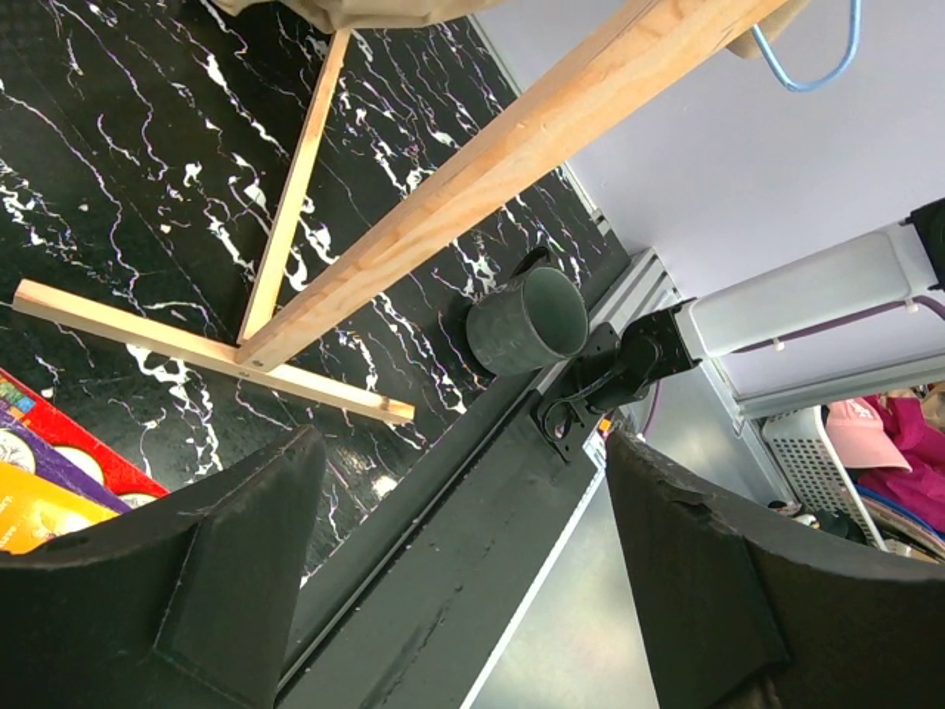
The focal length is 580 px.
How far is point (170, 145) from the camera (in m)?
0.424
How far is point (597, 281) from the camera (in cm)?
75.8
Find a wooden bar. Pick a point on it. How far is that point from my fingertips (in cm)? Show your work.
Where the fingertips would meet: at (467, 434), depth ≈ 14.9 cm
Wooden bar: at (50, 303), depth ≈ 32.9 cm
Forward = object depth - fingertip depth = 32.9 - 14.9 = 18.0 cm
Right of the fingertips ≈ -24.3 cm
Down from the fingertips ≈ -5.2 cm
Straight-line distance = sqrt(forward^2 + right^2 + down^2) = sqrt(18.0^2 + (-24.3)^2 + (-5.2)^2) = 30.7 cm
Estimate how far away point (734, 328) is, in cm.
50.1
